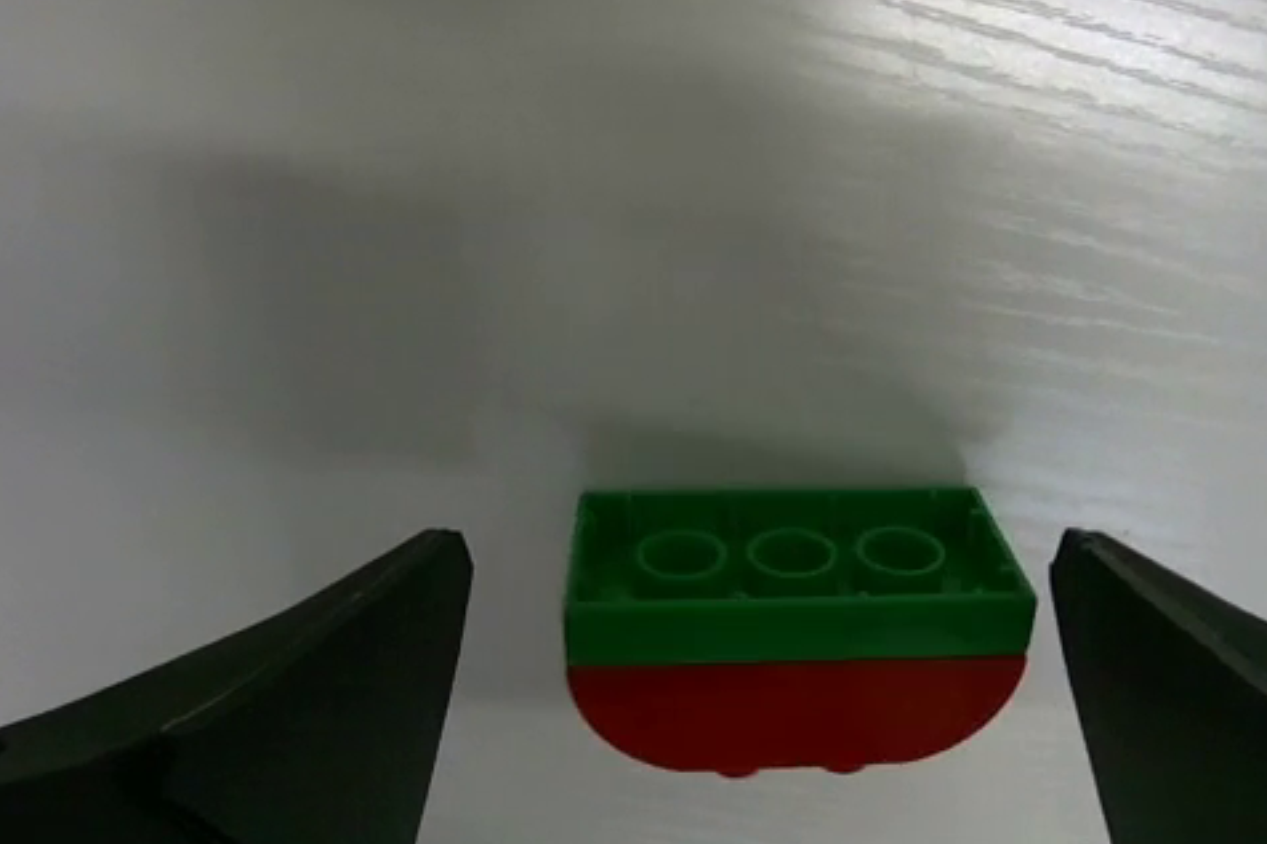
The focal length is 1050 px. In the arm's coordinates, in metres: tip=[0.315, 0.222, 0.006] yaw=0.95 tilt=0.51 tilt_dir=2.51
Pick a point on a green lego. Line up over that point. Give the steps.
Green lego: pixel (685, 576)
Spot straight below the gripper: (758, 553)
Error right in the picture ~ -0.010 m
Error up in the picture ~ -0.001 m
Picture right, in the arm's axes = (cos(yaw), sin(yaw)) = (cos(0.95), sin(0.95)) = (0.582, 0.813)
Picture up, in the arm's axes = (-sin(yaw), cos(yaw)) = (-0.813, 0.582)
Move = error right * picture right + error up * picture up = -0.010 * (0.582, 0.813) + (-0.001) * (-0.813, 0.582) = (-0.005, -0.009) m
Target = tip + move = (0.315, 0.222) + (-0.005, -0.009) = (0.310, 0.213) m
Distance to move = sqrt((-0.005)**2 + (-0.009)**2) = 0.010 m
Lined up already (within 0.02 m)? 0.010 < 0.02, so yes
